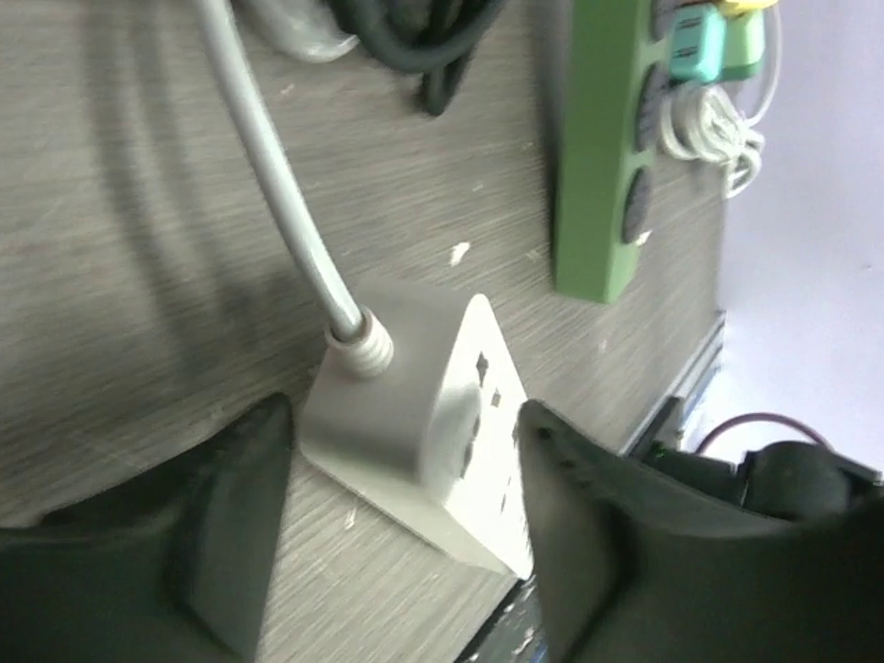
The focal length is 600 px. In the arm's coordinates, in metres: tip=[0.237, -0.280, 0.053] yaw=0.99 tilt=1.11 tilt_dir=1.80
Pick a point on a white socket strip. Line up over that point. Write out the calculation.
White socket strip: pixel (401, 416)
Where the gripper would land: (402, 406)
Gap right in the picture: about -0.011 m
Gap up in the picture: about 0.001 m
Picture right, in the arm's axes = (cos(yaw), sin(yaw)) = (cos(0.99), sin(0.99)) = (0.549, 0.836)
Picture up, in the arm's axes = (-sin(yaw), cos(yaw)) = (-0.836, 0.549)
Move = gap right * picture right + gap up * picture up = -0.011 * (0.549, 0.836) + 0.001 * (-0.836, 0.549) = (-0.007, -0.009) m
New position = tip + move = (0.237, -0.280) + (-0.007, -0.009) = (0.230, -0.289) m
Length of the move = sqrt((-0.007)^2 + (-0.009)^2) = 0.011 m
Already lined up (within 0.02 m)? 0.011 < 0.02, so yes
